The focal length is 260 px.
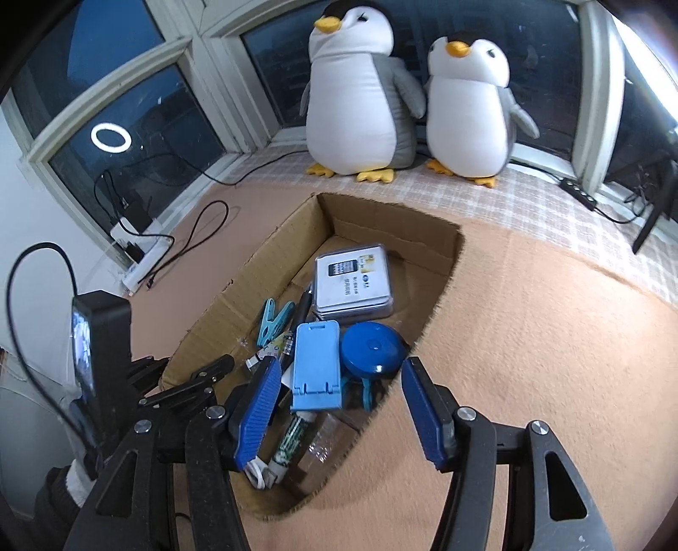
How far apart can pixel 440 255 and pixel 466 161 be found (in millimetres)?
165

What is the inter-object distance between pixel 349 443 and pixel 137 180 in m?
0.62

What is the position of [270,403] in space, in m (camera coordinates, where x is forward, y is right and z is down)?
(0.099, -0.029, 0.045)

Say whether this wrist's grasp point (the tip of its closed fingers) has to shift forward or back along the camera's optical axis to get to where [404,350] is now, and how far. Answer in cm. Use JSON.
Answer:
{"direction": "forward", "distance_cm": 7.5}

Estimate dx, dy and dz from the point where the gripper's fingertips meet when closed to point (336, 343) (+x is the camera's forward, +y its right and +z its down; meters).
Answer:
(0.077, -0.004, 0.003)

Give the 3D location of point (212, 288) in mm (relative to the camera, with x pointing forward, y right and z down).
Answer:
(328, -174, -7)

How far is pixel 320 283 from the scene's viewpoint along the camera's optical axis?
23.9cm

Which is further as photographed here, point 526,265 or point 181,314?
point 181,314

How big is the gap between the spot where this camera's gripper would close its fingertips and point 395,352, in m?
0.08

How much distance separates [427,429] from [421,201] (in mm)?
301

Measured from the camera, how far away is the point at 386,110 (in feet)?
0.94

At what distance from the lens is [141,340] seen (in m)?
0.32

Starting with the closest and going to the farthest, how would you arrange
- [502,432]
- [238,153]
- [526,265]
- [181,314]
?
[502,432] < [526,265] < [181,314] < [238,153]

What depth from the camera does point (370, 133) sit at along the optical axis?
0.31 metres

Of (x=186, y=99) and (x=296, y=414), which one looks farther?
(x=186, y=99)

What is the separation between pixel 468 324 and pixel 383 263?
0.10 metres

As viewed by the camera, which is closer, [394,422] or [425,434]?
[425,434]

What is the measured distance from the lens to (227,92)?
43.1 cm

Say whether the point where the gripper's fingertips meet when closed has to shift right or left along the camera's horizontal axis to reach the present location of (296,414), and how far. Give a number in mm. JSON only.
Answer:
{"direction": "left", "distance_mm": 35}

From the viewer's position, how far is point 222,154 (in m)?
0.56

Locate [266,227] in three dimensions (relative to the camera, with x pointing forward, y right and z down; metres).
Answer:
(0.365, -0.107, -0.097)

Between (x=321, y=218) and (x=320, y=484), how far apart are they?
0.870ft

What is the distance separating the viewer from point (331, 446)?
18.3cm

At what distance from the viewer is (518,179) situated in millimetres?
297

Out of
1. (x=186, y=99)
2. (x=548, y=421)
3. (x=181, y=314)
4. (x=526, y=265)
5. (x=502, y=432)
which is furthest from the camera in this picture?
(x=186, y=99)

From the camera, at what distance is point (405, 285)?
24.4 cm

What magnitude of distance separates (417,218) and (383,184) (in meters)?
0.17
